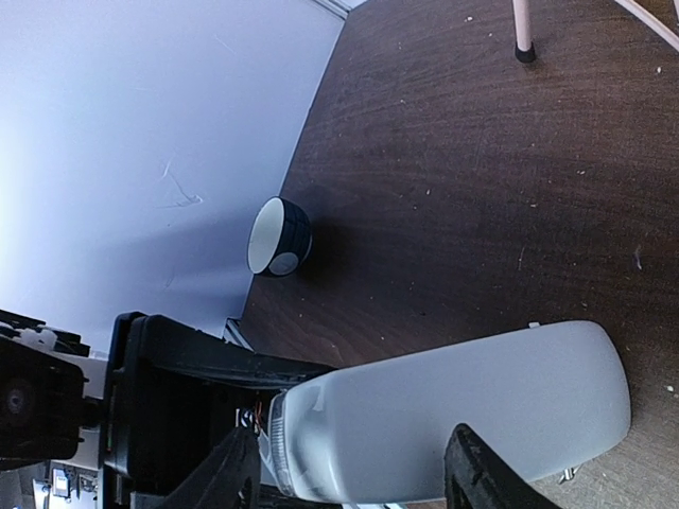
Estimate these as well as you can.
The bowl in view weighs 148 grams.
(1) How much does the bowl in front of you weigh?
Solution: The bowl weighs 148 grams.
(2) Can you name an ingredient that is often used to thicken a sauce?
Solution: Cornstarch
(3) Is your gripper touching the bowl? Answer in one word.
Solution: No
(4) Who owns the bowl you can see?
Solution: I can't tell from the photo.
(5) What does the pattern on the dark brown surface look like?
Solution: It has a streaky wood grain with small pale specks scattered over it.
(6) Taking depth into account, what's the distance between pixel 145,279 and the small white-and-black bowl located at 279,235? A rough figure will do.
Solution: 328 millimeters.
